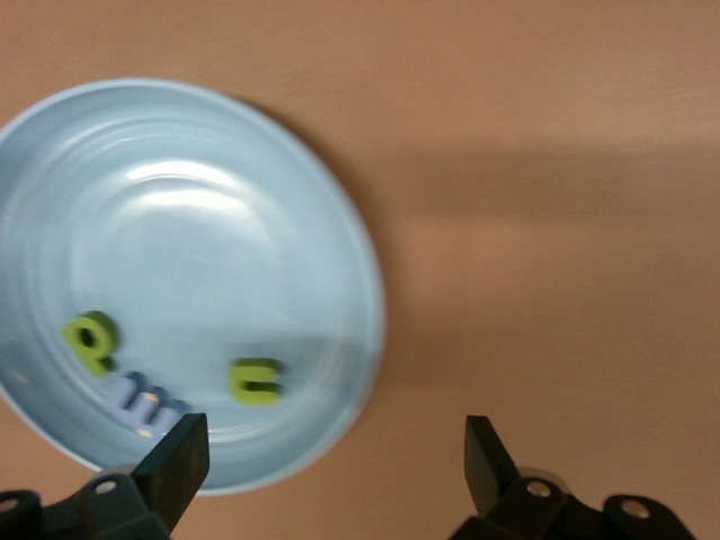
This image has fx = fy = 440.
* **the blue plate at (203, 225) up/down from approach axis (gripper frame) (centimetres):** up by 8.2
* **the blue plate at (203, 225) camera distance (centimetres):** 20.8
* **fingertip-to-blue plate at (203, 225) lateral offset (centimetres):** left by 6.7
